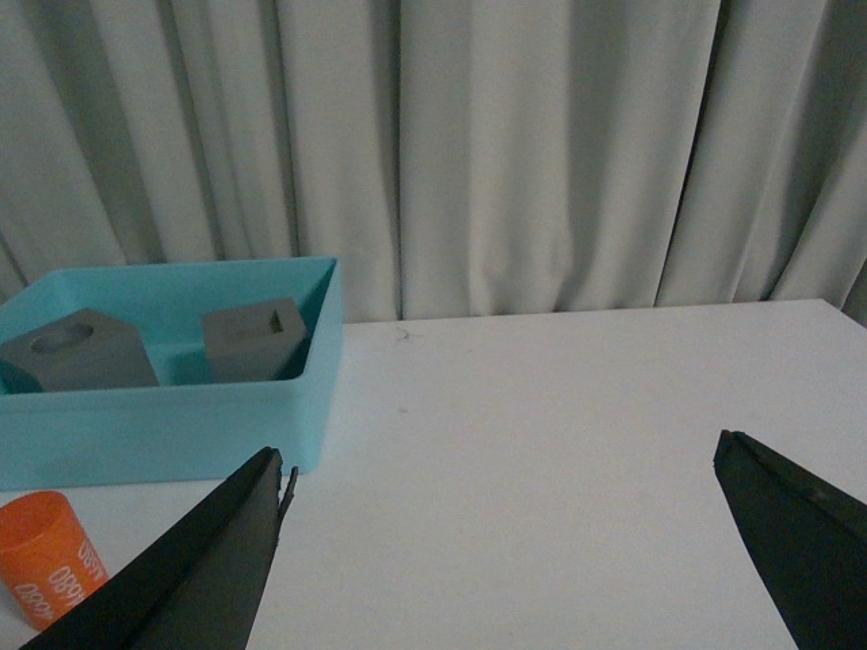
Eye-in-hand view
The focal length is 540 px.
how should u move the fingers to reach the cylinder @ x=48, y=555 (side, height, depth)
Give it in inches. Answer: left: 9.3, then down: 8.0, then forward: 5.1
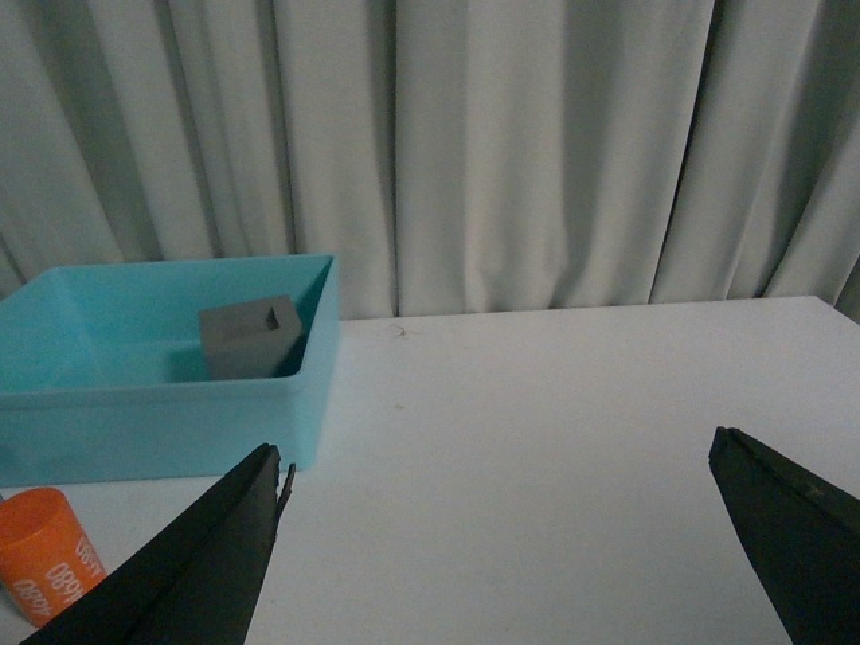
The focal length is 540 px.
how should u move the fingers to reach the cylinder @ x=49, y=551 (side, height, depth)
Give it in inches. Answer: left: 9.3, then down: 8.0, then forward: 5.1
